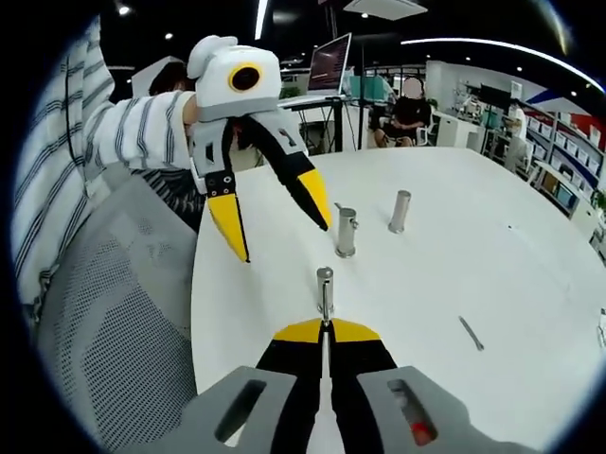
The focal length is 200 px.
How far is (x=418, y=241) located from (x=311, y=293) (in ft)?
0.577

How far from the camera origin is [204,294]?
21.8 cm

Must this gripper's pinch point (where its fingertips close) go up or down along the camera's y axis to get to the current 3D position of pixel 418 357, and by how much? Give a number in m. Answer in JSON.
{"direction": "down", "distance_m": 0.062}

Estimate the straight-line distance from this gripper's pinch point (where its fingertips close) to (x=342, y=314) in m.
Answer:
0.079

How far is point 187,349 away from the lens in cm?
19.2

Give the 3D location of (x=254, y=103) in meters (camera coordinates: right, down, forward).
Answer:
(-0.054, -0.113, 0.145)

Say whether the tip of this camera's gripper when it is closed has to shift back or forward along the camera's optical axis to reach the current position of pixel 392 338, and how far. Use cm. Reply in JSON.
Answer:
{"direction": "forward", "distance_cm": 4.4}

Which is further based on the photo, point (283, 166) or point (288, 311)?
point (288, 311)

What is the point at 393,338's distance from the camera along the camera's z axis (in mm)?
170

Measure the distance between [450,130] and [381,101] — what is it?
2015 millimetres

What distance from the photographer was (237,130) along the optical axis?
0.176 meters

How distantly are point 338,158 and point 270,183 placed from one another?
8.82 inches

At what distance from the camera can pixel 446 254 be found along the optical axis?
0.249m

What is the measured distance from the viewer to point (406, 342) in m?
0.163

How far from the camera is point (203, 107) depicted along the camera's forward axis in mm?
122

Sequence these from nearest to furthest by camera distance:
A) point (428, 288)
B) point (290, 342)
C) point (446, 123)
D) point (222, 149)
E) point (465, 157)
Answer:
point (290, 342)
point (222, 149)
point (428, 288)
point (465, 157)
point (446, 123)

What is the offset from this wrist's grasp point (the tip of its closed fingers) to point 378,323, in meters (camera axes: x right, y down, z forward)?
(0.060, 0.034, 0.059)

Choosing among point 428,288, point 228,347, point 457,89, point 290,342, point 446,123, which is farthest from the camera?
point 457,89

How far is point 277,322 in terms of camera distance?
7.57 inches

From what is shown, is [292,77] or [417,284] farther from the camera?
[292,77]

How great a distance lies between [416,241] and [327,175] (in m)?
0.266

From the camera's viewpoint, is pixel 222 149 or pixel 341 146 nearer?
pixel 222 149

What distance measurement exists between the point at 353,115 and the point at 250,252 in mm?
2098

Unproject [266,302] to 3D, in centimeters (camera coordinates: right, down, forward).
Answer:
(-5.6, 8.0, 21.2)

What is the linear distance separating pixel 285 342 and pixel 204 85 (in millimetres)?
182

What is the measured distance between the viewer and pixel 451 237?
0.901 feet

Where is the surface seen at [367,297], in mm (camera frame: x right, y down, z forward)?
(58, 74, 211)
